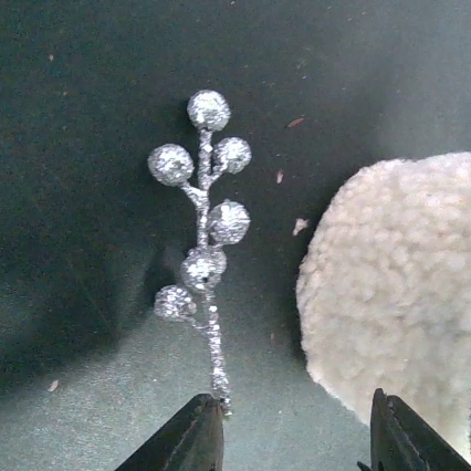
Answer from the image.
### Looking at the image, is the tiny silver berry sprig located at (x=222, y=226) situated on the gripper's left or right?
Left.

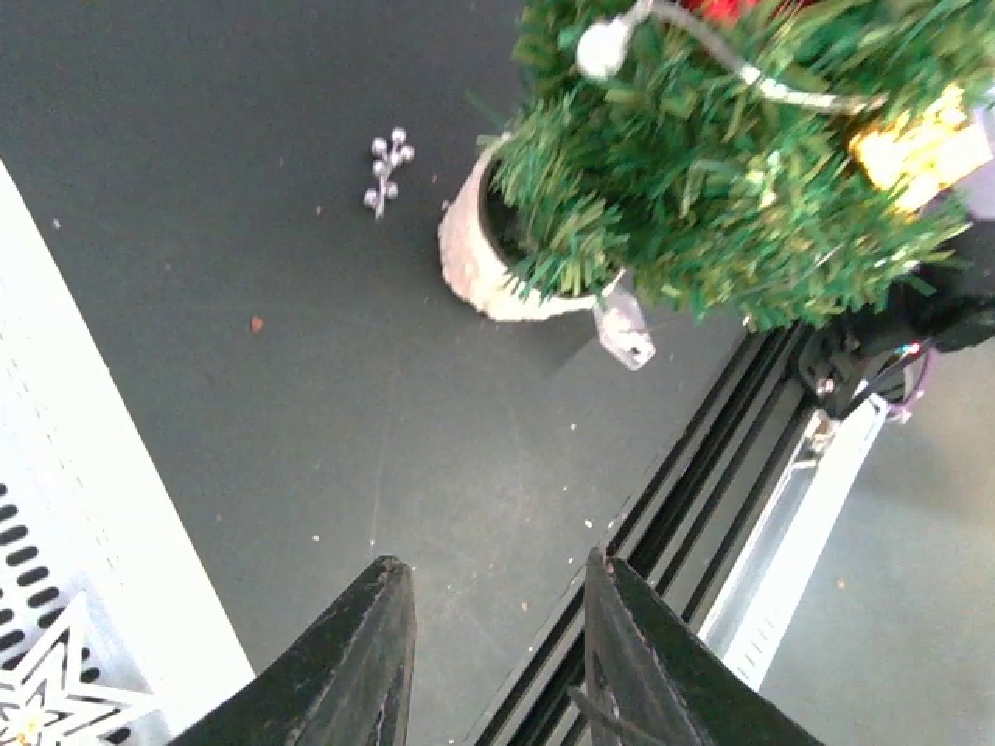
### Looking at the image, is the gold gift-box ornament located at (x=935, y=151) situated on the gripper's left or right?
Right.

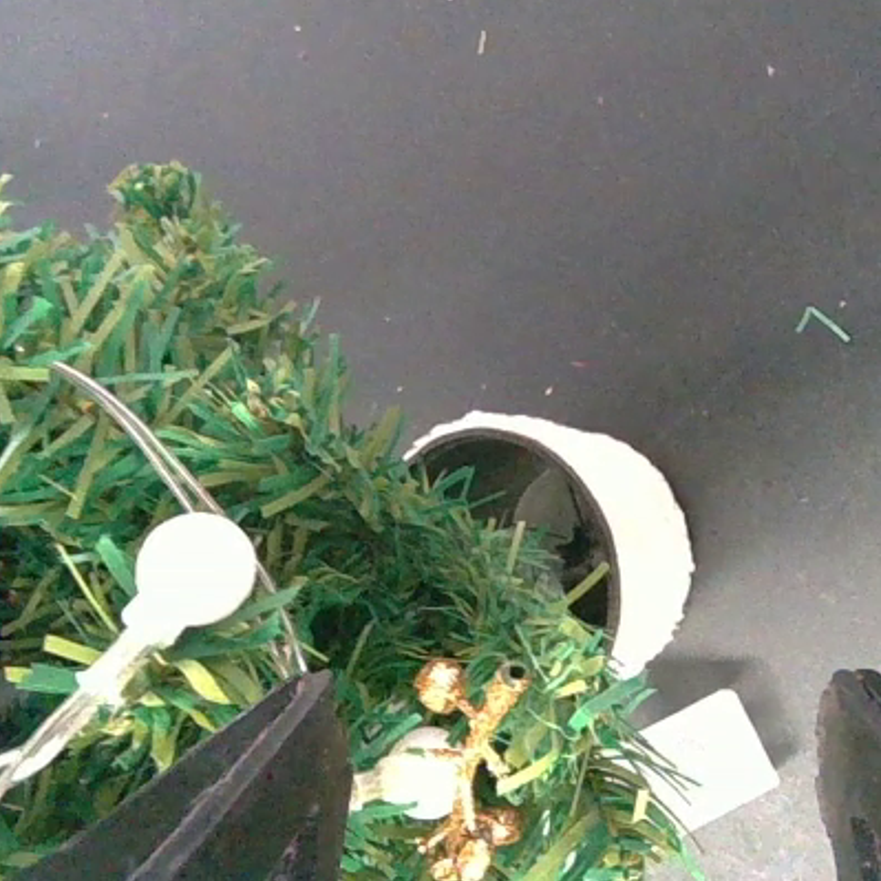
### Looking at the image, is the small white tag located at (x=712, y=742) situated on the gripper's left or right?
Right.

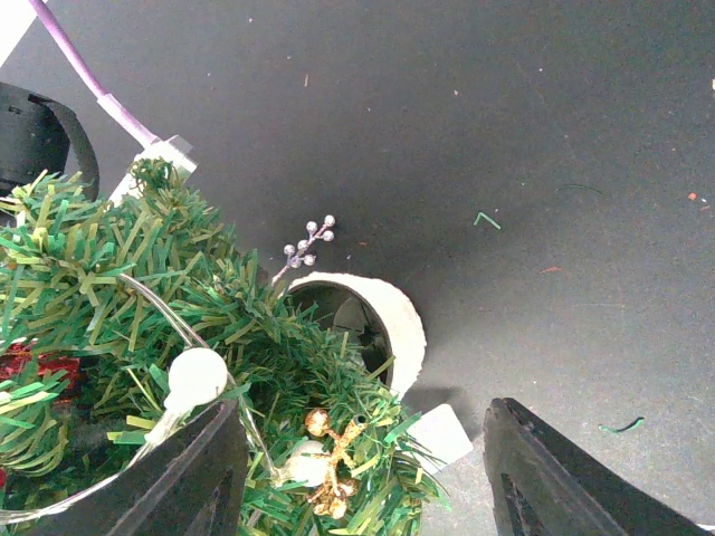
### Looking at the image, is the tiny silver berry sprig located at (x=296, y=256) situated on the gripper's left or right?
Left.

